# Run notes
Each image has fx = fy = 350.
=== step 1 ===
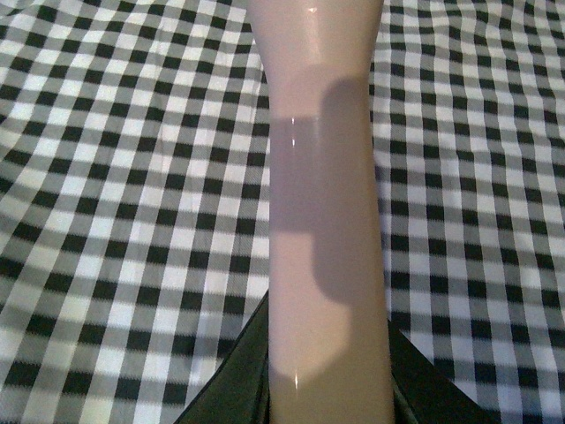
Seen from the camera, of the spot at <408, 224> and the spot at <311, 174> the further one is the spot at <408, 224>.
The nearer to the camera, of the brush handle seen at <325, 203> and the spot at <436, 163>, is the brush handle seen at <325, 203>.
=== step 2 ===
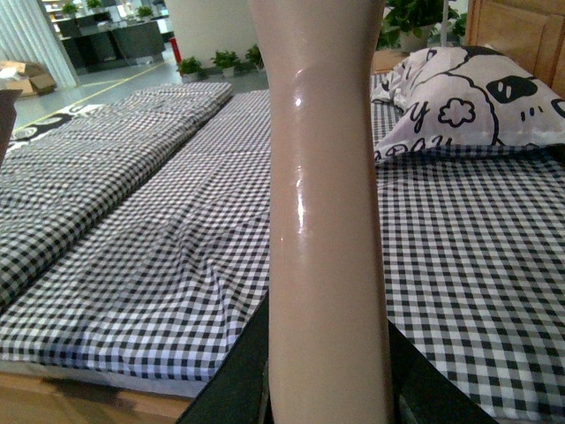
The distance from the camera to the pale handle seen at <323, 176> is 76mm.
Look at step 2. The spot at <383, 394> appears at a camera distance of 65mm.
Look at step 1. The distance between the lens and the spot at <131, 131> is 202mm.
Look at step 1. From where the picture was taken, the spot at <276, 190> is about 79mm away.
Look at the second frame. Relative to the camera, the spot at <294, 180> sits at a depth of 78mm.
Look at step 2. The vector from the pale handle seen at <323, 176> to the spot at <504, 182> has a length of 796mm.
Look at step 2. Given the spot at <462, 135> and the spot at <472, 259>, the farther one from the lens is the spot at <462, 135>.
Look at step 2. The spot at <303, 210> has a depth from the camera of 75mm.
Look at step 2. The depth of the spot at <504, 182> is 728mm.
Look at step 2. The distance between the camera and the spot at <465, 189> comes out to 729mm.
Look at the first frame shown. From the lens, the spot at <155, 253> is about 178mm away.
